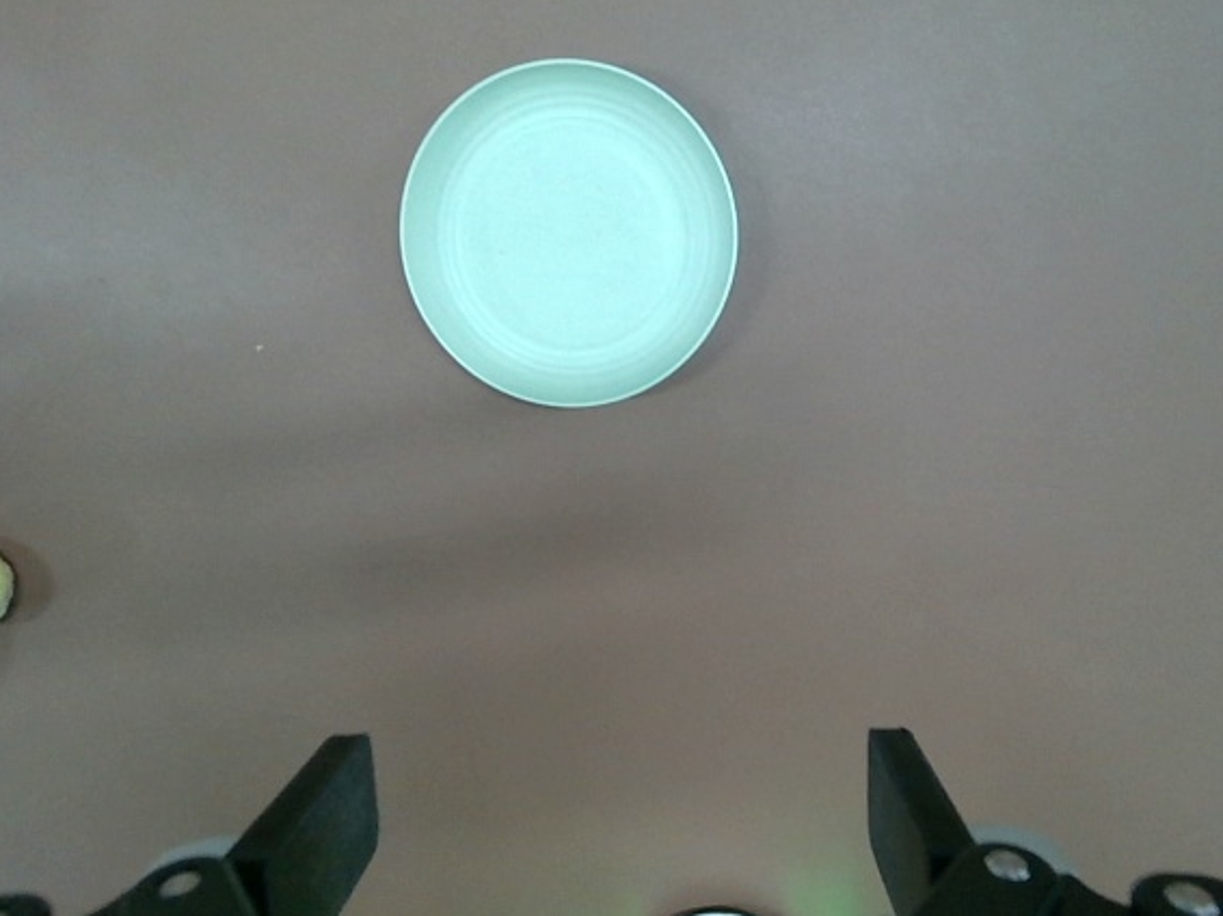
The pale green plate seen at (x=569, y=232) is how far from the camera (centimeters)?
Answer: 57.0 centimeters
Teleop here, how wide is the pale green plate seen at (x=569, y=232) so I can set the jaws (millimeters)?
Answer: 224 millimeters
